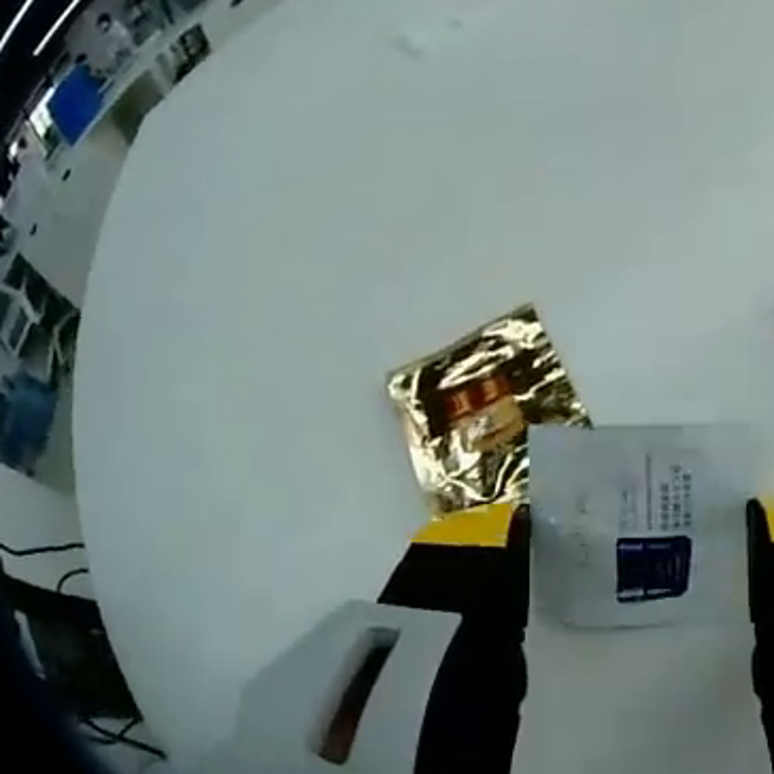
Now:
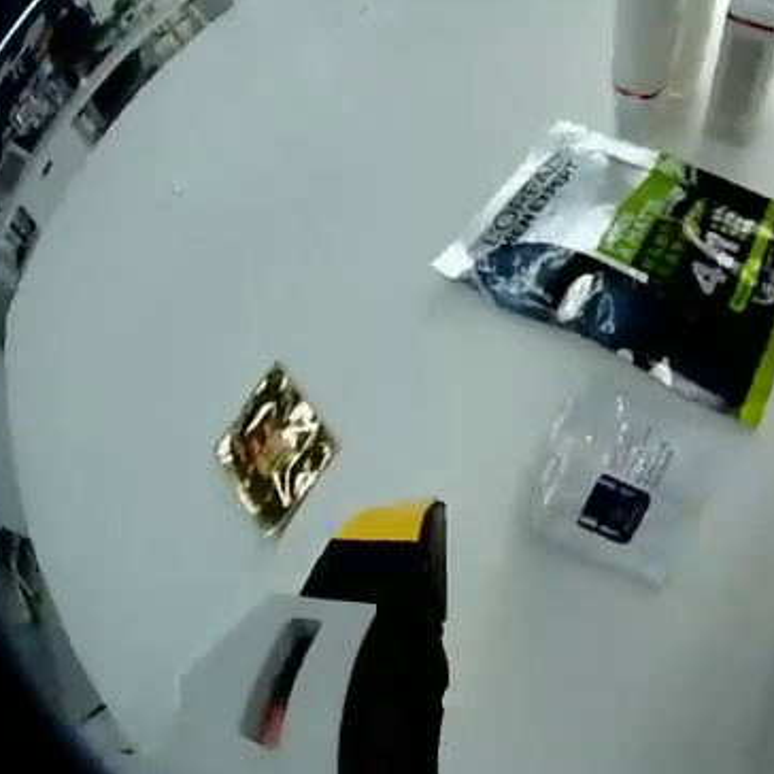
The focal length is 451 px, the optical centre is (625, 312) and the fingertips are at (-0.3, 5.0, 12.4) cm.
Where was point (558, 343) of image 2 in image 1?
out of view
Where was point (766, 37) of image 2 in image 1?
out of view
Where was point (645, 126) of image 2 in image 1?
out of view
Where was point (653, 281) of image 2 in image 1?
out of view
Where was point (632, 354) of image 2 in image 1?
out of view
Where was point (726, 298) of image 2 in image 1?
out of view
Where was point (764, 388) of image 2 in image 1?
out of view
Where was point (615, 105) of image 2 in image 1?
out of view
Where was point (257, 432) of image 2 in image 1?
[470, 386]
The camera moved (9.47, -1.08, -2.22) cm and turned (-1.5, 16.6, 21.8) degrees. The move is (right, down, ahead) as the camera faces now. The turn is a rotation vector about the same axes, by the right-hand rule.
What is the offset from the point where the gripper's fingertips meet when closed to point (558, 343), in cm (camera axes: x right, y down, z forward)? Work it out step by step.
Match in image 1: out of view, so can't triangulate
Estimated depth ≈ 18.8 cm
Right of the camera = (x − centre x) × depth / focal length = (558 − 625) × 18.8 / 451 = -2.8 cm
Down from the camera = (y − centre y) × depth / focal length = (343 − 312) × 18.8 / 451 = 1.3 cm
Offset = (right, down, depth) − fingertips = (-2.8, 1.3, 18.8) − (-0.3, 5.0, 12.4) = (-2.5, -3.7, 6.4) cm
Would the fingertips close on that exact spot? no
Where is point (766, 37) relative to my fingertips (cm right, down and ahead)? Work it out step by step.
Match in image 1: out of view, so can't triangulate
Estimated depth ≈ 17.9 cm
Right of the camera ≈ 6.7 cm
Down from the camera ≈ -13.2 cm
Offset = (right, down, depth) − fingertips = (6.7, -13.2, 17.9) − (-0.3, 5.0, 12.4) = (7.0, -18.2, 5.5) cm
Would the fingertips close on that exact spot? no
